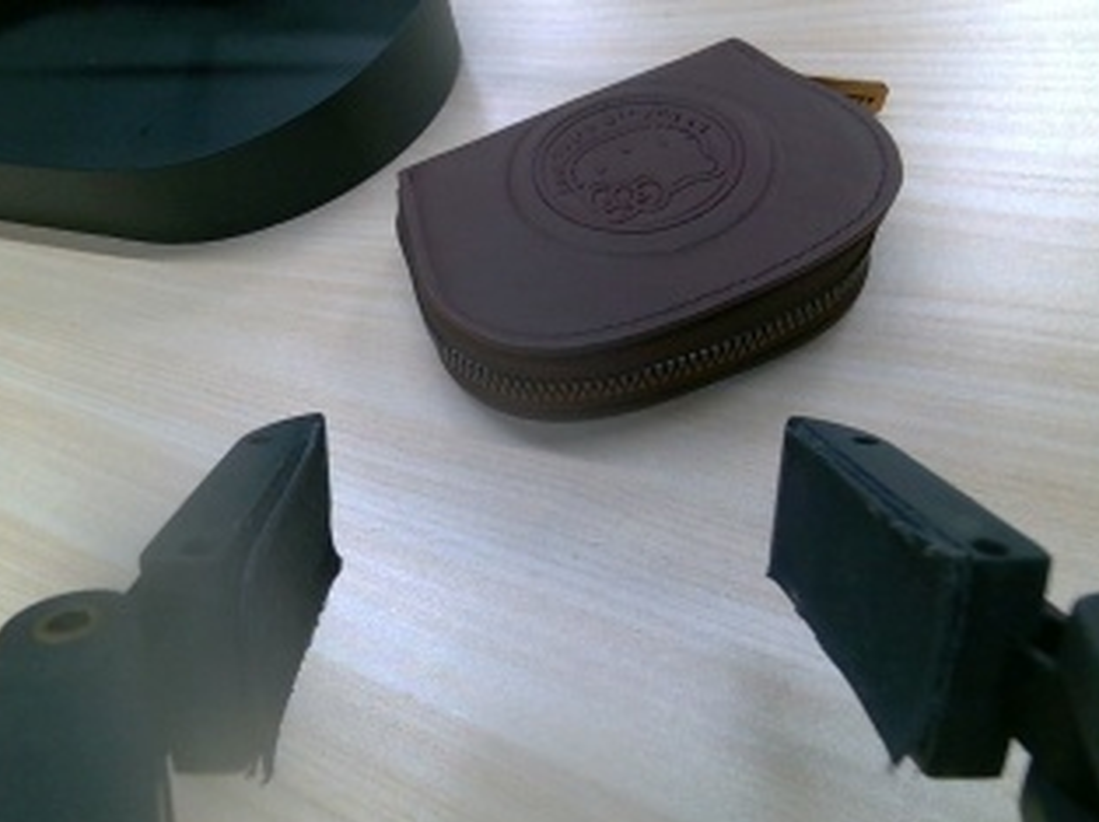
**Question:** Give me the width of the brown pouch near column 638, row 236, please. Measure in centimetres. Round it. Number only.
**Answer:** 11

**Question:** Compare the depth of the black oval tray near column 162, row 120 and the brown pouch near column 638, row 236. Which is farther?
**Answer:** black oval tray

